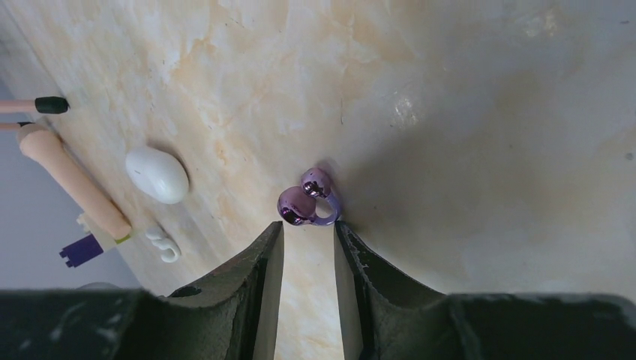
> Tell me which of the spot at (391, 136) and the spot at (169, 148) is more distant from the lens.
the spot at (169, 148)
> From the spot at (391, 136), how far is the spot at (431, 214) (centimeters)?
3.1 centimeters
> What distance is the spot at (534, 289) from the camera at (centimeters)?
10.2 centimeters
> the depth at the spot at (431, 214) (centimeters)?
11.5 centimeters
> Find the distance between the spot at (260, 301) and the camera. Give it in centimeters.
8.3 centimeters
> Would you say the spot at (19, 61) sits under 20 centimeters away from the camera?
nope
